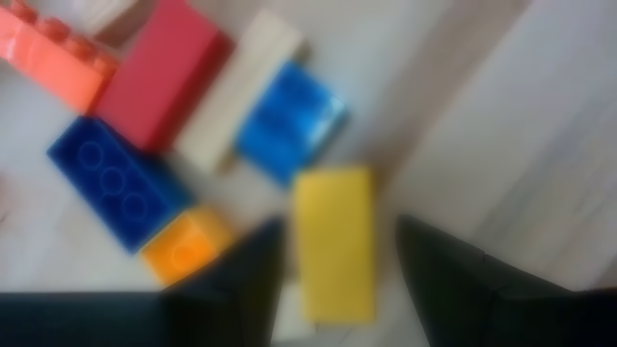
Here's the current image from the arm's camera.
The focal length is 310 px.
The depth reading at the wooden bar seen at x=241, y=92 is 13.9 centimeters.
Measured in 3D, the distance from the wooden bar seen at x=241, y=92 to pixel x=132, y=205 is 7.3 centimeters.
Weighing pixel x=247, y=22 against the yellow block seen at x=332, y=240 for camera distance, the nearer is the yellow block seen at x=332, y=240.
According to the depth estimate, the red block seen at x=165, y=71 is 12.9 centimeters from the camera.
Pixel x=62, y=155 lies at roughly 14.5 centimeters from the camera.
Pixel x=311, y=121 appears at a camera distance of 13.2 centimeters.
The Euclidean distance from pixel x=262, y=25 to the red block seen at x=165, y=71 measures 4.6 centimeters.
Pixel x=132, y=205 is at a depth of 14.4 centimeters.
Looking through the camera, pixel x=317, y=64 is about 14.8 centimeters away.
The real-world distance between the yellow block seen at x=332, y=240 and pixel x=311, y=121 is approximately 4.9 centimeters.
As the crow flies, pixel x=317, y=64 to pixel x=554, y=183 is 11.9 centimeters.
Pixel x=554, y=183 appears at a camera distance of 13.6 centimeters.
